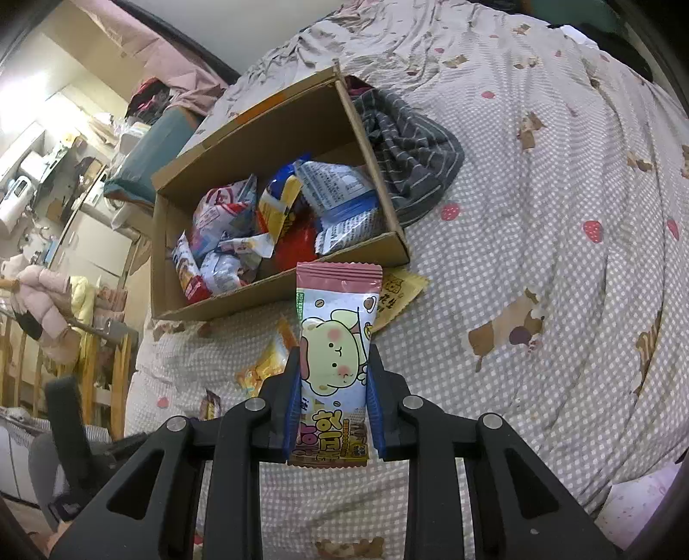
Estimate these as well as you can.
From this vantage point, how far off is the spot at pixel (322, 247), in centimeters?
20.1
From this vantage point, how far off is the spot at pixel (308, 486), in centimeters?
18.9
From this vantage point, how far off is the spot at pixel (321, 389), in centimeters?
10.2
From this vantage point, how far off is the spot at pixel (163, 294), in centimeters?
27.9
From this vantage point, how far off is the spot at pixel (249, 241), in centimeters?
25.8
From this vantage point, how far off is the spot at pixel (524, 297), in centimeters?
17.0
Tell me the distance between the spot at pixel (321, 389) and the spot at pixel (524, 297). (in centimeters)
17.2
